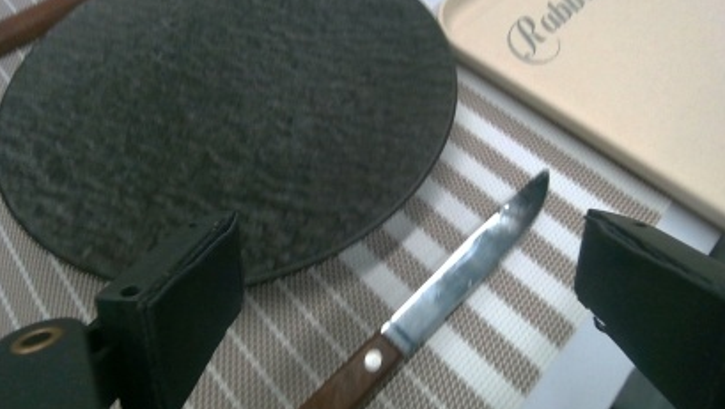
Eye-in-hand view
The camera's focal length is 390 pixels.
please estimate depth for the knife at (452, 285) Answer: Around 154 mm
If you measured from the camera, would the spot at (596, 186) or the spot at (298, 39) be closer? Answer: The spot at (596, 186)
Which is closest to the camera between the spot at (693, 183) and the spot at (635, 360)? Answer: The spot at (635, 360)
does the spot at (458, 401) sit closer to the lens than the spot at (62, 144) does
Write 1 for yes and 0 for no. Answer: 1
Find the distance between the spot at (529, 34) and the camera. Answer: Around 219 mm
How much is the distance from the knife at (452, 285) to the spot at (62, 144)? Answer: Around 179 mm
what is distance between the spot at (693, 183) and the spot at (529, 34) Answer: Around 114 mm
